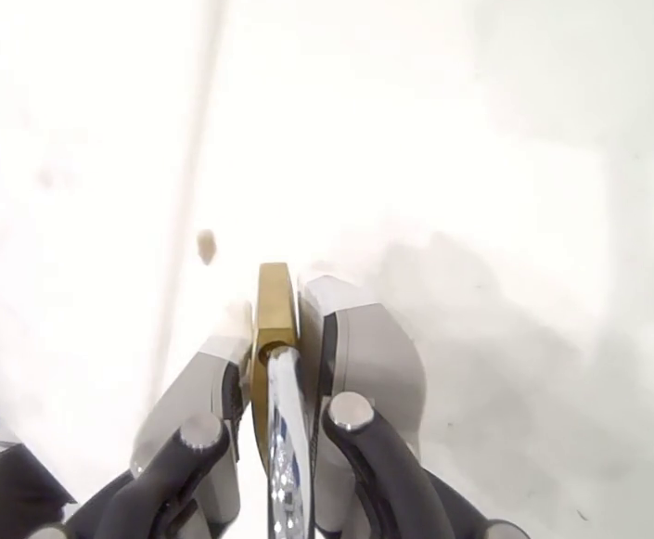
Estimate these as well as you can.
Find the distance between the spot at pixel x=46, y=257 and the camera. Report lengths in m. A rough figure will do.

0.26

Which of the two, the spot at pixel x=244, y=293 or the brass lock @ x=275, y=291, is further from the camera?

spot at pixel x=244, y=293

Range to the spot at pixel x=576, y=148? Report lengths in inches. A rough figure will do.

4

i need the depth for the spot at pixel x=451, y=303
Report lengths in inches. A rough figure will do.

5

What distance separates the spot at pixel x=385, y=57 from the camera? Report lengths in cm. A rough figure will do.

13

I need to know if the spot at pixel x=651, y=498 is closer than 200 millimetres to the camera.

Yep.

